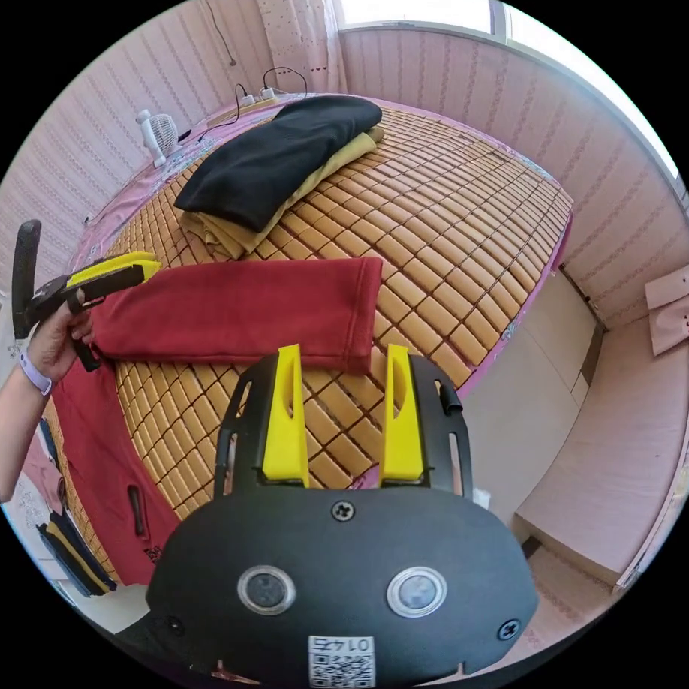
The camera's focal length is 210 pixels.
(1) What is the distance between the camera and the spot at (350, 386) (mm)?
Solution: 181
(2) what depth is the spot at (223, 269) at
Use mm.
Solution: 225
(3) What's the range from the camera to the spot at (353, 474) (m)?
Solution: 0.158
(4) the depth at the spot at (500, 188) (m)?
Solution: 0.225
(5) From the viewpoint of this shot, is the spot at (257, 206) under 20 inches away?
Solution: Yes.
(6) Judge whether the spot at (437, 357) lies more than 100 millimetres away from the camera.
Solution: Yes.
